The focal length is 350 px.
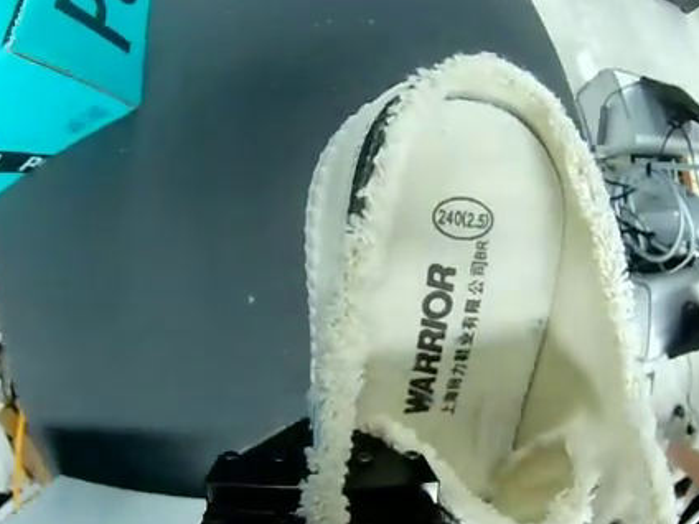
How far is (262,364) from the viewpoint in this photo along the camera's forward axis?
254mm

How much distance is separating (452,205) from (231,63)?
0.756 ft

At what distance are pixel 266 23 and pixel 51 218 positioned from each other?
28.0 centimetres

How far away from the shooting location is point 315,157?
245 mm

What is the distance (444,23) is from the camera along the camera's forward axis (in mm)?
235

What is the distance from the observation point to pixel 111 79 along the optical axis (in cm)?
20.2

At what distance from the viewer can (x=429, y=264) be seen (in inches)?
4.83

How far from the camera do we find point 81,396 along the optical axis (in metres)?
0.266

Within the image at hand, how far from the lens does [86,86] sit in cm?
18.0

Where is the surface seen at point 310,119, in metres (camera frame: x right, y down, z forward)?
(-0.027, -0.107, 0.244)

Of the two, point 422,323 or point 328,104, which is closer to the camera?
point 422,323

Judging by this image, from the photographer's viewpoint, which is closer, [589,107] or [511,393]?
[511,393]

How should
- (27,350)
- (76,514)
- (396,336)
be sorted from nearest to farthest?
(396,336) → (76,514) → (27,350)

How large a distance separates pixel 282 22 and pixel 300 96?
8.0 centimetres

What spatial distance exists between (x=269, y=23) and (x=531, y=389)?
1.032 feet

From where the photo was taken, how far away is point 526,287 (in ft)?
0.420

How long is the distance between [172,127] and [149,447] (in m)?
0.300

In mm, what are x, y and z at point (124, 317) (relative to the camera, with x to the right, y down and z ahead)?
(-198, 45, 259)

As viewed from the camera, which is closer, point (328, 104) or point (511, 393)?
point (511, 393)

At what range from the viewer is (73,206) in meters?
0.257

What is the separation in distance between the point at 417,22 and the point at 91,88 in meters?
0.261

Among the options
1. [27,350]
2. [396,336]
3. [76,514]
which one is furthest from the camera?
[27,350]

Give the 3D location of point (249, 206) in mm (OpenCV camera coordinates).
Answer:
(-73, -42, 249)
